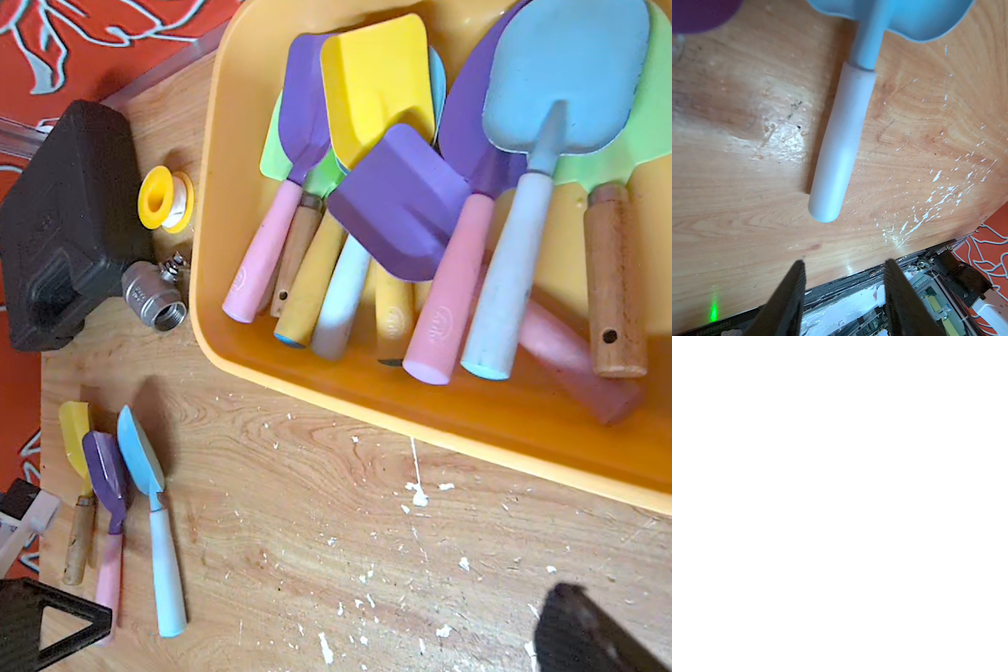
range point (300,643) to the blue-bladed shovel at (568,75) = 400 millimetres
point-to-point distance point (420,515)–point (16,629) = 297 millimetres
closer: the blue-bladed shovel at (568,75) or point (420,515) = the blue-bladed shovel at (568,75)
z offset point (507,659) from point (16,629) = 237 millimetres
point (66,283) → point (557,10) length = 503 millimetres
